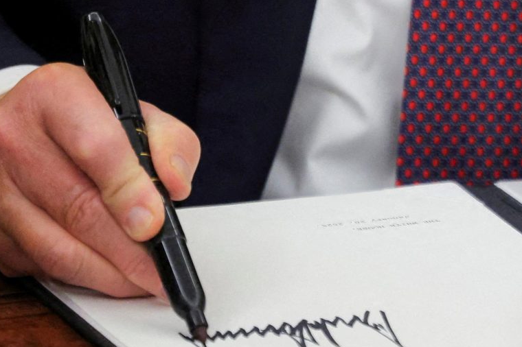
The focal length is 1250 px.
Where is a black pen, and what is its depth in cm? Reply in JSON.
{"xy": [133, 123], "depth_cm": 47.7}
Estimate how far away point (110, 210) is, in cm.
46.4
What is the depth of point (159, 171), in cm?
46.7
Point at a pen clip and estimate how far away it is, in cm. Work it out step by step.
Location: (108, 66)
Endpoints: (87, 14), (129, 117)
Apparent span = √((129 - 87)² + (117 - 14)²) = 111 px
True span ≈ 4.4 cm
Depth = focal length × true span / apparent span = 1250 × 4.4 / 111 = 49.5 cm
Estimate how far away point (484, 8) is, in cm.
65.6
